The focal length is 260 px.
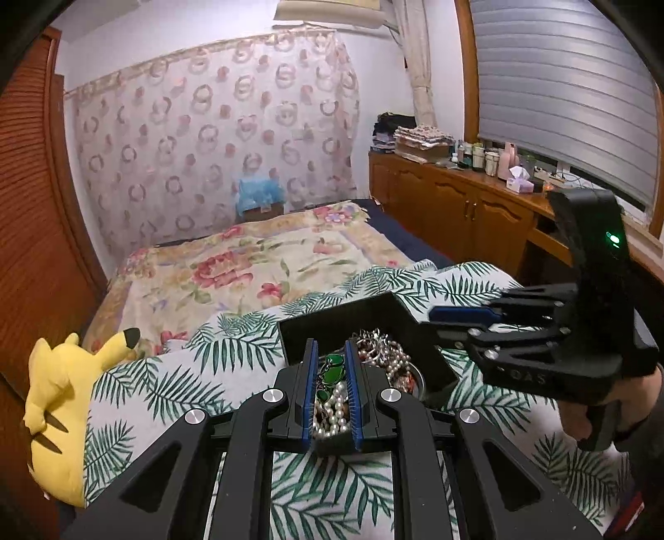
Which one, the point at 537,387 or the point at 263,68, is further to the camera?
the point at 263,68

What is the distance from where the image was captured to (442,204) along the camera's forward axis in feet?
4.806

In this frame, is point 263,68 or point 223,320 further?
point 263,68

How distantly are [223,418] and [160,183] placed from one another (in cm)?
204.3

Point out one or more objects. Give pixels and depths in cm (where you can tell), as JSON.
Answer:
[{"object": "yellow plush toy", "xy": [58, 406]}, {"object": "bed", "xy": [257, 266], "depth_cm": 99.8}, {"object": "open black box", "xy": [373, 315], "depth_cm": 27.9}, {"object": "green stone pendant", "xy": [332, 373], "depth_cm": 23.4}, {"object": "low wooden cabinet", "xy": [447, 199], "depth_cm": 140.4}]

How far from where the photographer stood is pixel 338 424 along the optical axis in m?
0.180

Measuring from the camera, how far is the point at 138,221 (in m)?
1.539

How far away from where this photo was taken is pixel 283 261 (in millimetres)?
1022

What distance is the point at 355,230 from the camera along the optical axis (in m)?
1.214

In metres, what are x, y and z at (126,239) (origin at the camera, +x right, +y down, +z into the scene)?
(-1.661, -0.353, 1.553)

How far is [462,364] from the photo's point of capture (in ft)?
0.831

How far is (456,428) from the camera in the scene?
62mm

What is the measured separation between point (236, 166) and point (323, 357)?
73.87 inches

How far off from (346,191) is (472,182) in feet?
3.763

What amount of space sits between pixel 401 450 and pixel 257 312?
0.729m

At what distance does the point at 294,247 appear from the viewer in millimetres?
1100

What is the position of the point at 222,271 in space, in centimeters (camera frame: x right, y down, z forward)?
(-44.7, -4.4, 97.9)

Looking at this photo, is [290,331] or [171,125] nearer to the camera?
[290,331]
